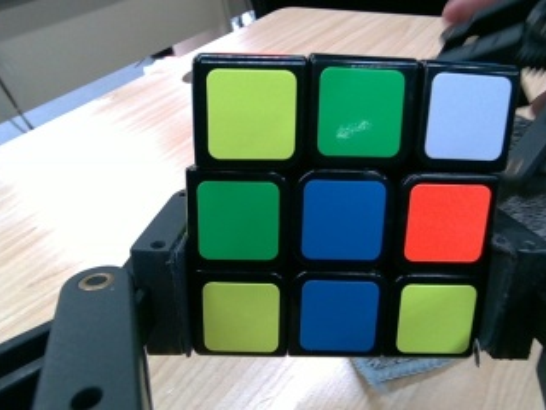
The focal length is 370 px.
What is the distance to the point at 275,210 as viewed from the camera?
0.077m

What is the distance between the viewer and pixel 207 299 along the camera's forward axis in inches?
3.22

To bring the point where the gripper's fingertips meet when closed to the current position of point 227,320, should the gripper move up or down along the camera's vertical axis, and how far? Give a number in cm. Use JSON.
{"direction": "down", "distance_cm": 1.9}

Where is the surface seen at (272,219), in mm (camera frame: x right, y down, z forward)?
(0, 3, 78)

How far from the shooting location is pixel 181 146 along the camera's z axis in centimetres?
33.3

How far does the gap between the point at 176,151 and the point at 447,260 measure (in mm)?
285

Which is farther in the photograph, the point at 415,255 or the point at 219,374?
the point at 219,374

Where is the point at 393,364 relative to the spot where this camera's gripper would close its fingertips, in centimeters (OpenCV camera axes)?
(3.8, 6.2, 4.4)

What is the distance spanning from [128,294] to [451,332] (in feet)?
0.222

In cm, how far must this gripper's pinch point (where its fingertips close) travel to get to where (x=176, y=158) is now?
23.3

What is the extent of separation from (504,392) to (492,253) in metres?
0.104

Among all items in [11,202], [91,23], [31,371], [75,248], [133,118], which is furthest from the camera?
[91,23]

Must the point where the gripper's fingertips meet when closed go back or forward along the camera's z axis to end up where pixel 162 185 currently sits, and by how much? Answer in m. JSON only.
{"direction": "forward", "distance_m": 0.180}

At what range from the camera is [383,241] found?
0.253 feet

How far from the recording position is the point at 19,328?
0.696 ft

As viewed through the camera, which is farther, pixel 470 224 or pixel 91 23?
pixel 91 23

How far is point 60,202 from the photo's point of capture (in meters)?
0.300

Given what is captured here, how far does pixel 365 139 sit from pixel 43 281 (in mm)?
240

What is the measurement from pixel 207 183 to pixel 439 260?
0.051m

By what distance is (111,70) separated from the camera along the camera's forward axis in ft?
4.987

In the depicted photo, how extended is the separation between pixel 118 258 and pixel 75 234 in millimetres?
51

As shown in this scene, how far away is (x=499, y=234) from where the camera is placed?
0.079 metres

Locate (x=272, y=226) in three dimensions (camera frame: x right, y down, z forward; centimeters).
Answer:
(0.0, 0.4, 7.8)

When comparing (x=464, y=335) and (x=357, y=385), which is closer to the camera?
(x=464, y=335)

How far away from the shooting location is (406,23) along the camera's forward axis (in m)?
0.469

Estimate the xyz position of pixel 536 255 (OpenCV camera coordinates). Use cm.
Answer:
(5.2, 1.0, 7.0)

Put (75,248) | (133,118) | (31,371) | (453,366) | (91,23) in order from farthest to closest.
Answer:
(91,23) > (133,118) > (75,248) > (453,366) > (31,371)
